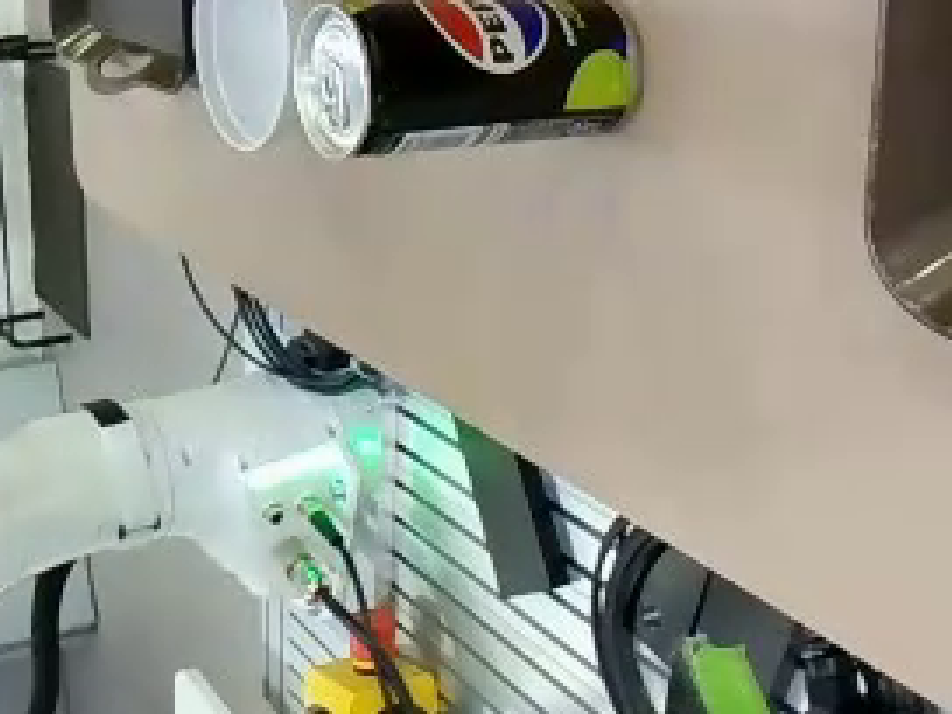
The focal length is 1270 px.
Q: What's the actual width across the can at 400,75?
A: about 0.049 m
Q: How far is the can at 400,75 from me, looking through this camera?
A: about 0.396 m
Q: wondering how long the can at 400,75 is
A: about 0.122 m
